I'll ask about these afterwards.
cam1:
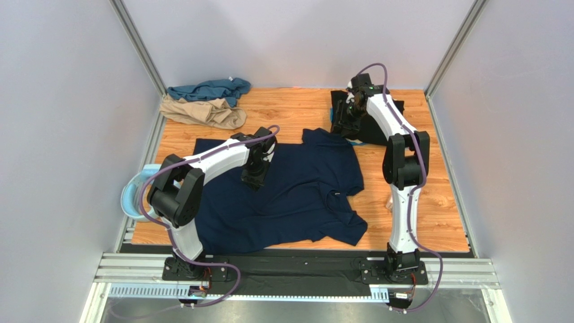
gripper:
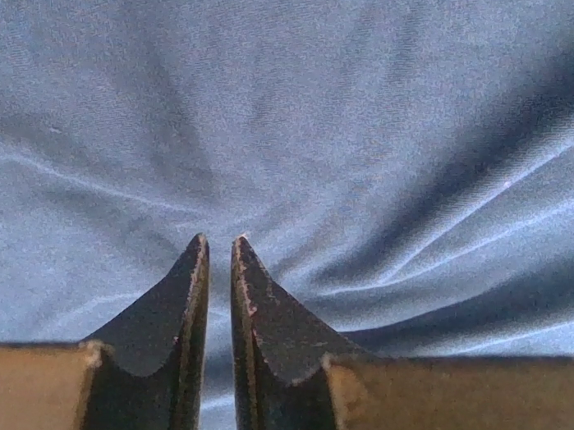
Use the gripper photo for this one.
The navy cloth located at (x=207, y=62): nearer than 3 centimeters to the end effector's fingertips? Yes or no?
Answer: No
